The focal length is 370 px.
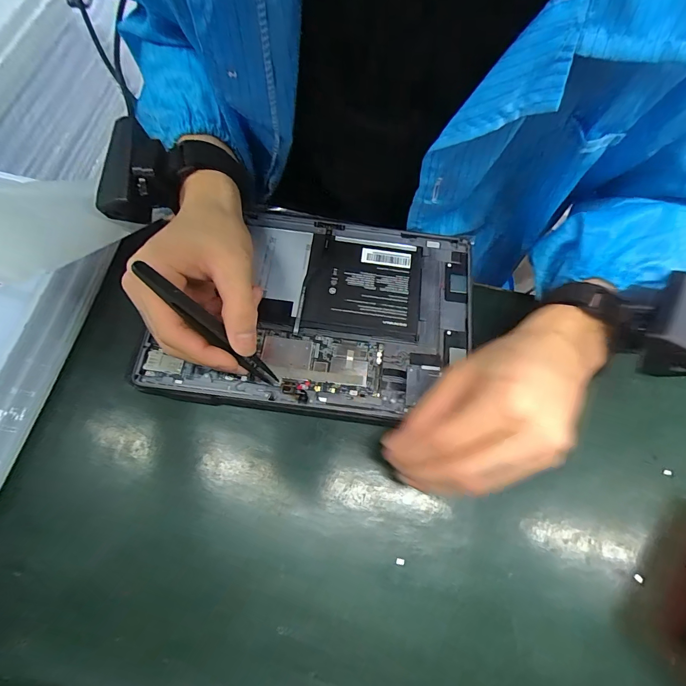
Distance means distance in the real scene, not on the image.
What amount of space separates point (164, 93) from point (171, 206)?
0.086 m

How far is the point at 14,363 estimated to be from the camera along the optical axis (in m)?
0.269

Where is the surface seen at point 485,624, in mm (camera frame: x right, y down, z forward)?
(100, 198, 262)

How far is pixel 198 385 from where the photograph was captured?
0.281 meters

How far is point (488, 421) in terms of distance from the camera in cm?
20.0

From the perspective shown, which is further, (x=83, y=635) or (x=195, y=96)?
(x=195, y=96)

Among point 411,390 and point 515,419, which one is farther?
point 411,390

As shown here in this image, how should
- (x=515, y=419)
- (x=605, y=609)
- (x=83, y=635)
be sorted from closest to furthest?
(x=515, y=419) < (x=83, y=635) < (x=605, y=609)

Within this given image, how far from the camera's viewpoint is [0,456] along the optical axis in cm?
26.8

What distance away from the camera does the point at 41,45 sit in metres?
0.486

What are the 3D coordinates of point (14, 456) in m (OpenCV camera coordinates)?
(-0.245, 0.085, 0.278)

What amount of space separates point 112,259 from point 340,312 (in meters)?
0.217

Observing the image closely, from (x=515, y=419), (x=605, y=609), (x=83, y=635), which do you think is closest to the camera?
(x=515, y=419)

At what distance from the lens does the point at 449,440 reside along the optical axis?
213 millimetres

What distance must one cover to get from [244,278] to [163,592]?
230 millimetres

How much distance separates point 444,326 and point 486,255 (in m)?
0.111

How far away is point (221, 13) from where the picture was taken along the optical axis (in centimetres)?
18.7

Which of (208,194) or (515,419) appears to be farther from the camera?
(208,194)

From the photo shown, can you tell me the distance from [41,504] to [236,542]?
153mm

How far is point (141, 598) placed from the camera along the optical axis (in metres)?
0.260

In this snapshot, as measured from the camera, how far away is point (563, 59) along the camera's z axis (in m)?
0.178

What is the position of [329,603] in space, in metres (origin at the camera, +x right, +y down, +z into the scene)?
(-0.010, 0.181, 0.258)
